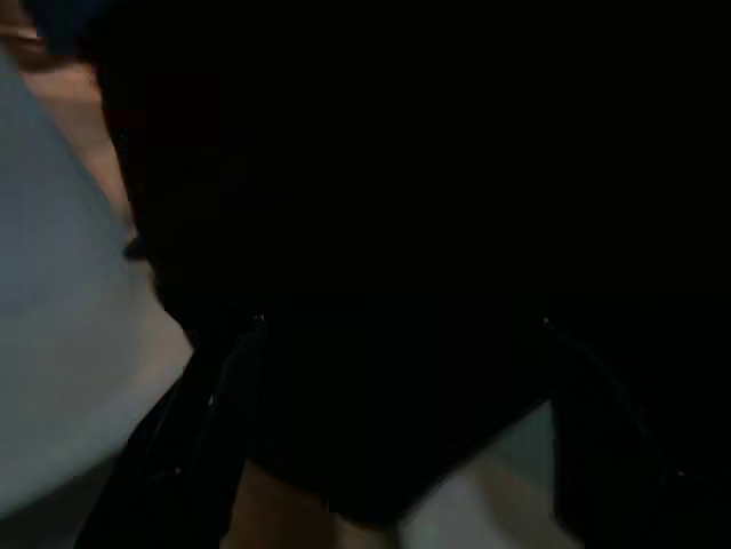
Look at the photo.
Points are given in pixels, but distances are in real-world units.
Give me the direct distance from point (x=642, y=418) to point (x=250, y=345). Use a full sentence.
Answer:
The Euclidean distance from point (x=642, y=418) to point (x=250, y=345) measures 2.8 inches.
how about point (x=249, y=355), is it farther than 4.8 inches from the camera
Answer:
no
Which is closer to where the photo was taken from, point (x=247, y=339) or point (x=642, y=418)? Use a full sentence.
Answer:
Between point (x=247, y=339) and point (x=642, y=418), the one more in the foreground is point (x=642, y=418).
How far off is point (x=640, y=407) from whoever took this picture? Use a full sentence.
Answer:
The camera's distance to point (x=640, y=407) comes out to 2.9 inches.
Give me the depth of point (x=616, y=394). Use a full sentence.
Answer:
The camera is separated from point (x=616, y=394) by 3.0 inches.
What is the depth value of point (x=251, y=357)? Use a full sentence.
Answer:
The estimated depth of point (x=251, y=357) from the camera is 3.8 inches.
